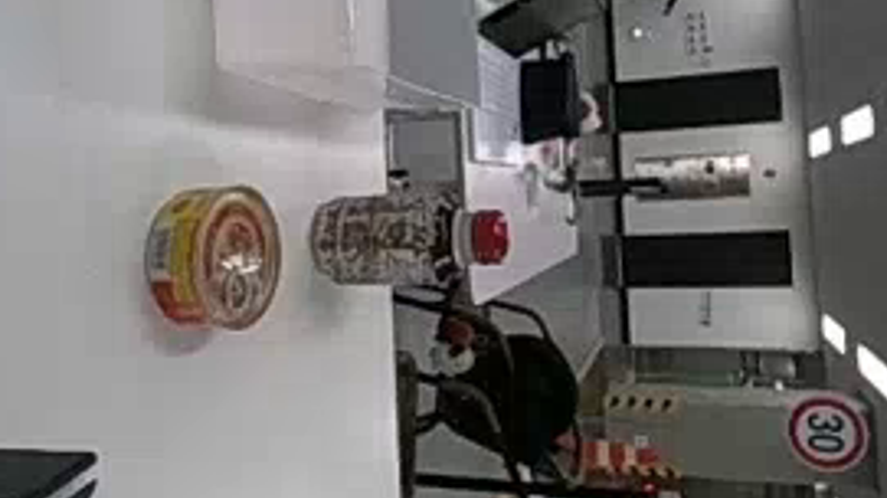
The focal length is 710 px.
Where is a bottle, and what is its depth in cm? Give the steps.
Pixel: (400, 237)
Opposite edges: (312, 237), (508, 237)
Apparent size = 508 − 312 = 196 px
True size ≈ 14.0 cm
Distance from the camera = focal length × true size / apparent size = 710 × 14.0 / 196 = 50.7 cm
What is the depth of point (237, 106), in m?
0.437
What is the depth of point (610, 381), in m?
7.735
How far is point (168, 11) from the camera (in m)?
0.385
